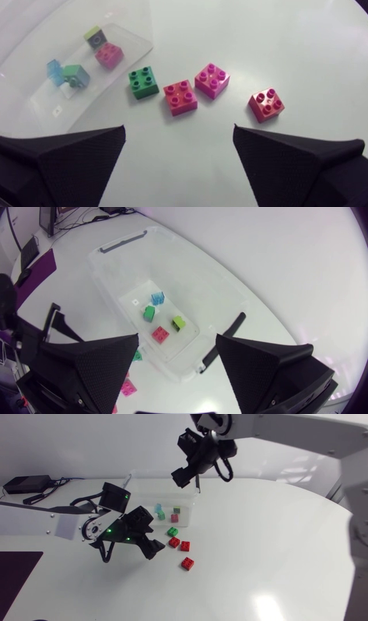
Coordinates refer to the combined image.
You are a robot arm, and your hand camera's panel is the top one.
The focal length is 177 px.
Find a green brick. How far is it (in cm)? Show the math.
Location: (143, 83)
Endpoints: (129, 87), (154, 79)
Size in the image = √((154 − 129)² + (87 − 79)²) = 26 px
Actual size ≈ 3.2 cm
Distance = focal length × actual size ÷ size in the image = 177 × 3.2 ÷ 26 = 21.8 cm
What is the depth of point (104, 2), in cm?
15.3
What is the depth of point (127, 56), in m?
0.24
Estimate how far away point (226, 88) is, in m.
0.22
